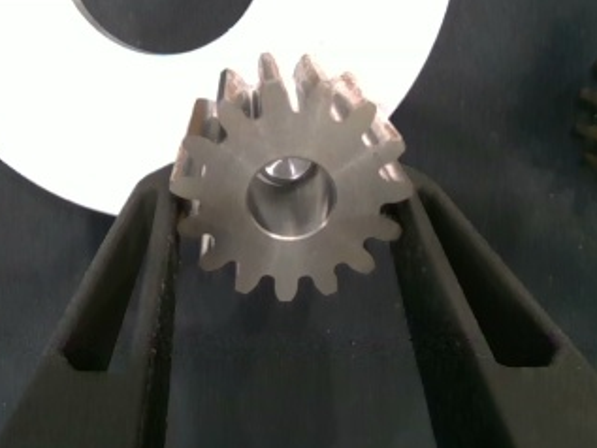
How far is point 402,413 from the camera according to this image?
0.190 metres

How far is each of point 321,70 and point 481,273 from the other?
0.044m

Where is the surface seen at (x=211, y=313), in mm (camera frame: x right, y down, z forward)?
(-26, 26, 178)

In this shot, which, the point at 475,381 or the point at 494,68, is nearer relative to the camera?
the point at 475,381

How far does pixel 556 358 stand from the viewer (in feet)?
0.263

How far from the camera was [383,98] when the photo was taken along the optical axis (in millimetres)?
155

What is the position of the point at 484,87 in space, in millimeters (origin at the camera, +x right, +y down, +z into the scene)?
(47, -35, 161)

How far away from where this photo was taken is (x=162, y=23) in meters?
0.153

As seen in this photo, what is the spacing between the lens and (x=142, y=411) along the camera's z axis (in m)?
0.069

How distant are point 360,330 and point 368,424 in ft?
0.105

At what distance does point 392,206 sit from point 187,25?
0.256 feet

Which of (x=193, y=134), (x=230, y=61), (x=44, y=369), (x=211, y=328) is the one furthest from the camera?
(x=211, y=328)

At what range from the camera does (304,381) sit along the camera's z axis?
18.6cm

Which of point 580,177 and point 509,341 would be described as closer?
point 509,341

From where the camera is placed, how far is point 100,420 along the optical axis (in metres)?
0.067

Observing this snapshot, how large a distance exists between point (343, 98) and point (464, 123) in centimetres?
7.0

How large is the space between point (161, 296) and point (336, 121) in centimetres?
3.9

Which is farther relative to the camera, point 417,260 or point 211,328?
point 211,328

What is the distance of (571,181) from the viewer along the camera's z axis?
0.170m

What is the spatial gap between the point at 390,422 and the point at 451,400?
107 mm

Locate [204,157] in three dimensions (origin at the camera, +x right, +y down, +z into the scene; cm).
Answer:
(-1.6, -1.1, 10.0)

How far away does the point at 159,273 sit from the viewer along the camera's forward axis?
89 mm

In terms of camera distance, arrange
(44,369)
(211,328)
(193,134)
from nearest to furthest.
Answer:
(44,369), (193,134), (211,328)
